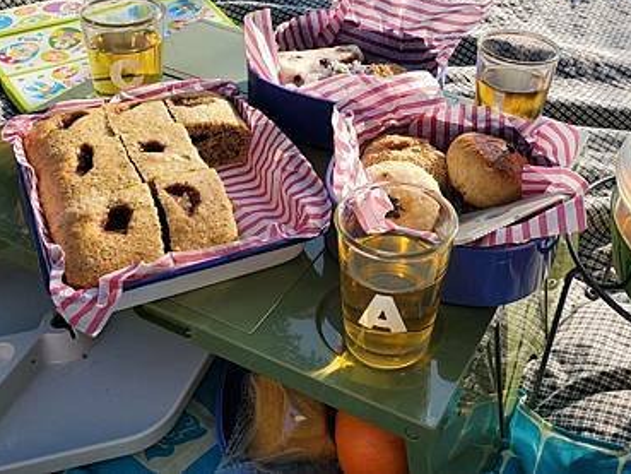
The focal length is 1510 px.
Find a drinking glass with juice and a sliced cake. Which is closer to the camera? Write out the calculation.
Drinking glass with juice: at (390, 279), depth ≈ 96.8 cm
Sliced cake: at (79, 170), depth ≈ 112.3 cm
Depths: 96.8 < 112.3
Closer: drinking glass with juice
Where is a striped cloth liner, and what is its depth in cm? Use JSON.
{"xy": [248, 185], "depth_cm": 116.1}
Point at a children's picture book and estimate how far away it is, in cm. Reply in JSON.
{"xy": [58, 40], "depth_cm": 167.2}
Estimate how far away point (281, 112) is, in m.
1.199
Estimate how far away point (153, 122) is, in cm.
117.8
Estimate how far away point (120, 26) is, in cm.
124.2
